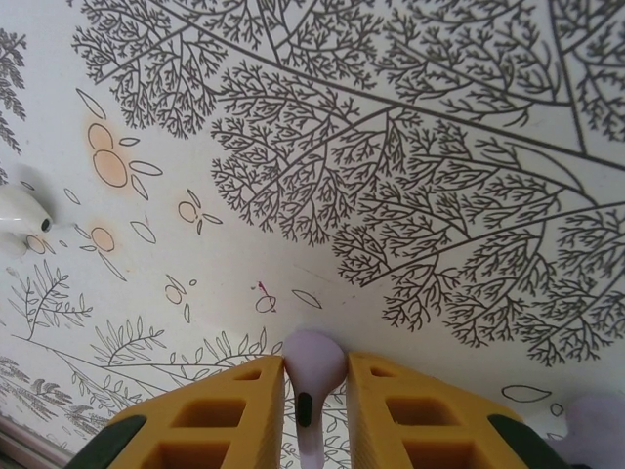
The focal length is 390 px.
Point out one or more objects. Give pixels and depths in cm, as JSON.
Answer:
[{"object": "cloth", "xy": [440, 148], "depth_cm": 6.5}, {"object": "bud", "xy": [312, 363], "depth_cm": 9.0}]

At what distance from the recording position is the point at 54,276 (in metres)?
0.13

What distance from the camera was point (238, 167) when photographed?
83 millimetres

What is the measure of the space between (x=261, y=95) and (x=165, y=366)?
0.313 feet

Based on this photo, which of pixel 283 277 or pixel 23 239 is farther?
pixel 23 239

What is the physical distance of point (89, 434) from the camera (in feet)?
0.57

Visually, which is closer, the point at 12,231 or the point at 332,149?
the point at 332,149

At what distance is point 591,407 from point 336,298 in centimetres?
5.1

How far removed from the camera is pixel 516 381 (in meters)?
0.08

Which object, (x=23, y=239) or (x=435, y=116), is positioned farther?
(x=23, y=239)

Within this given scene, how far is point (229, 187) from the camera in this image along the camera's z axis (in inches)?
3.36

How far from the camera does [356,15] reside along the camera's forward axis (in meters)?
0.06

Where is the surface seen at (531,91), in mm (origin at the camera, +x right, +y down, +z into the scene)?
(32, -21, 57)

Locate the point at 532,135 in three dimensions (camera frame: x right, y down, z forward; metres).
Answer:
(0.034, -0.015, 0.059)

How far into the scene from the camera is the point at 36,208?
4.28 inches

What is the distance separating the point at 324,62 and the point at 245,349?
76 millimetres

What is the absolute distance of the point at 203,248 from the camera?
0.10m

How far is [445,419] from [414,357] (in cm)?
1.7
